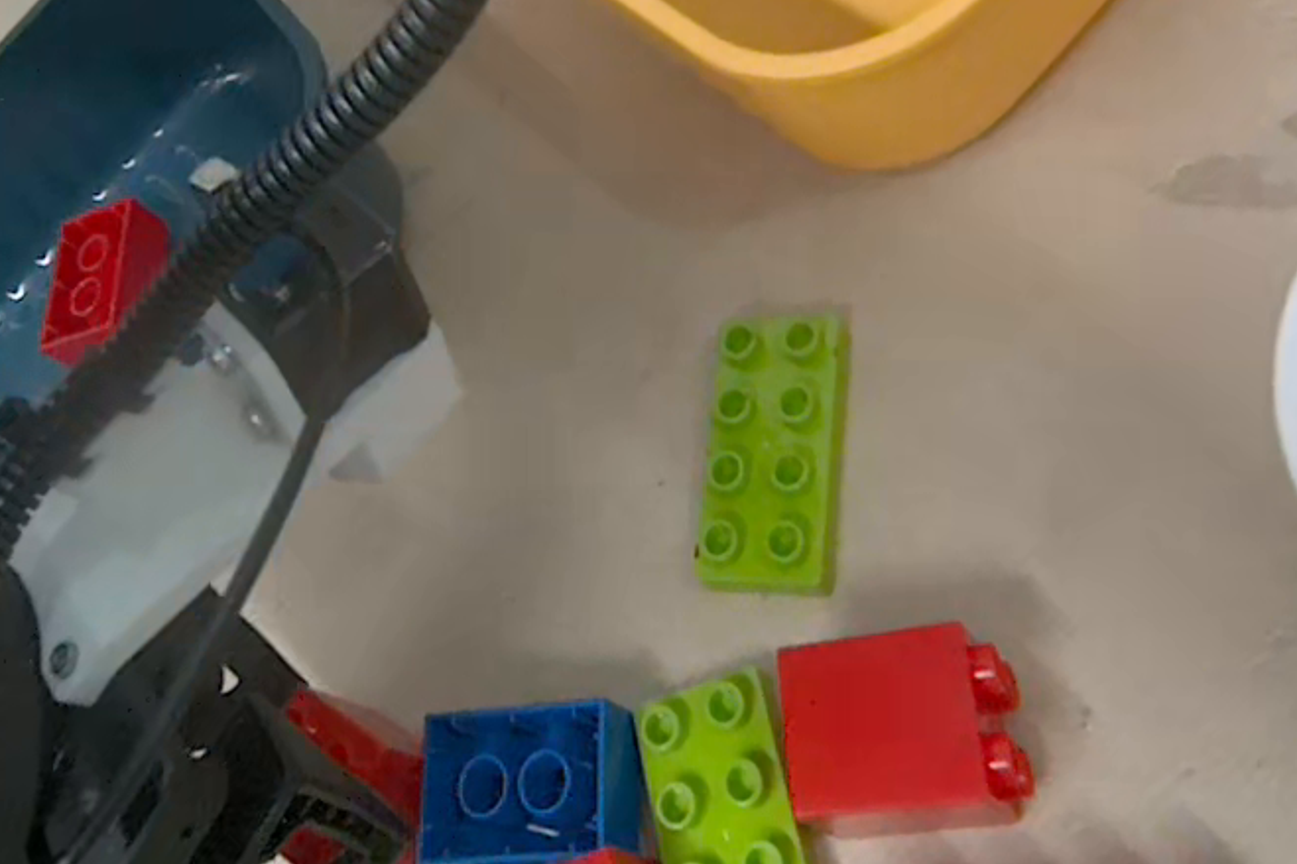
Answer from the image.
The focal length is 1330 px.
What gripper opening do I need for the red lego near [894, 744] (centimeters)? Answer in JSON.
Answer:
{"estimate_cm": 4.3}
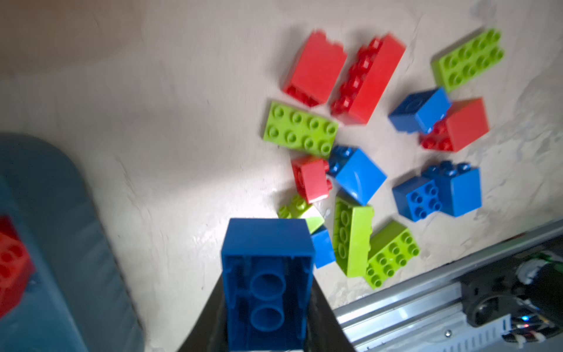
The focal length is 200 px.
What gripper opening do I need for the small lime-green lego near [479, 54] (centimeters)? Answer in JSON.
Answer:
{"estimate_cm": 3.2}
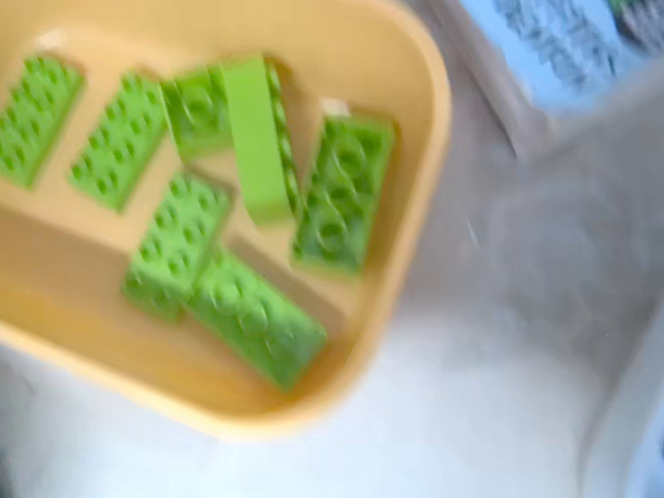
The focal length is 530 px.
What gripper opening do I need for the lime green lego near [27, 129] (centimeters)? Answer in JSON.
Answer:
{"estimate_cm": 3.4}
